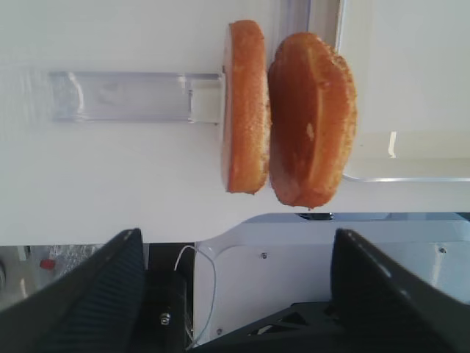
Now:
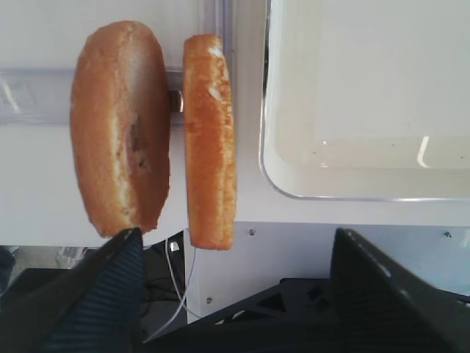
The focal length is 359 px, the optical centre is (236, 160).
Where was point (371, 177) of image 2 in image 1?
[408, 165]
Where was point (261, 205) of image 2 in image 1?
hidden
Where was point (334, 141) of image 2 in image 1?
[376, 135]
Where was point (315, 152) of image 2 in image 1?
[360, 145]
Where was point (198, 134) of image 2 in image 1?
[327, 91]
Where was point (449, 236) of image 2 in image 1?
[444, 252]
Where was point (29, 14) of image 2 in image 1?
[133, 23]
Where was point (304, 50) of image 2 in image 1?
[355, 57]
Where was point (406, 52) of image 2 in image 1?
[432, 60]
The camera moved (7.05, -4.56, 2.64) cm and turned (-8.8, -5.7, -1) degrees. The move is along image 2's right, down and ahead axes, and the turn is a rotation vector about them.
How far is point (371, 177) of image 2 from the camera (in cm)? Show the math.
In image 1: (408, 165)
Lens distortion: small
With the camera's turn undone = (408, 165) rotated by (8.8, 5.7, 1) degrees = (457, 112)
Shift in x = 457 - 371 = 86 px
Pixels from centre = 457 - 236 = 221 px
Depth = (focal length × move right - pixels from centre × move ahead) / shift = (359 × 7.05 - 221 × 2.64) / 86 = (2530.95 - 583.44) / 86 = 1947.51 / 86 = 22.6 cm
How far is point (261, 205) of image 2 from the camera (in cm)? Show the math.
In image 1: hidden, so can't triangulate
Depth by eye ≈ 25.1 cm
